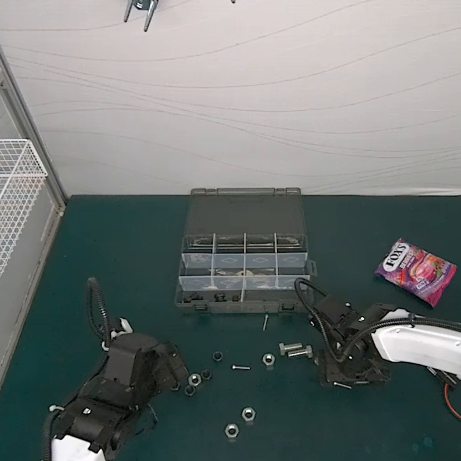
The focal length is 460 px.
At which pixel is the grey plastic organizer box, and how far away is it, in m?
(242, 250), 1.072 m
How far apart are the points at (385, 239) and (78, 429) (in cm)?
81.8
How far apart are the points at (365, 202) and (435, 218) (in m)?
0.206
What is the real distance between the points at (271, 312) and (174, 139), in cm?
48.3
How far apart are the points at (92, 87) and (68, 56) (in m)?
0.078
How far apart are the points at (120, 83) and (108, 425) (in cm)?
73.8
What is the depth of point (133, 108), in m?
1.062
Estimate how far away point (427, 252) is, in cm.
110.2
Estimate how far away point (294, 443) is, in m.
0.840
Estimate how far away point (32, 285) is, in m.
1.124
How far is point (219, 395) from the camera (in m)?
0.901
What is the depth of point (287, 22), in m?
0.908
